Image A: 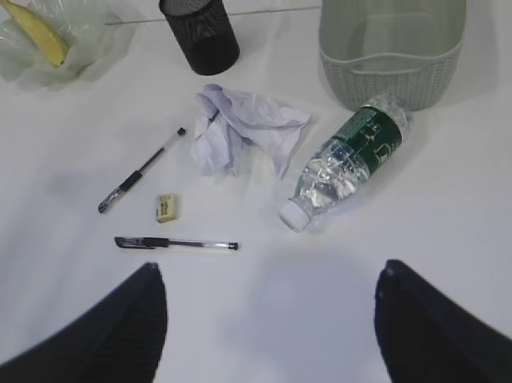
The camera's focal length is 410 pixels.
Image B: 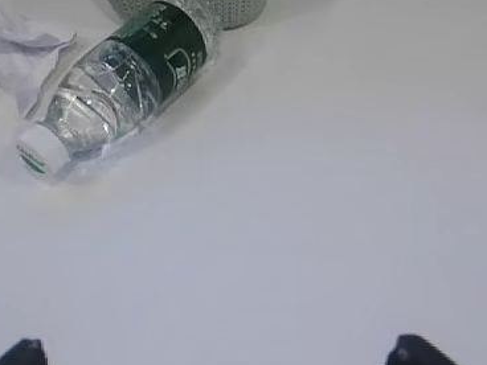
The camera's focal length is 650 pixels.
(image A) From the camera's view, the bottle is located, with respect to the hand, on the right.
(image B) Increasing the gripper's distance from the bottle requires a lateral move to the right.
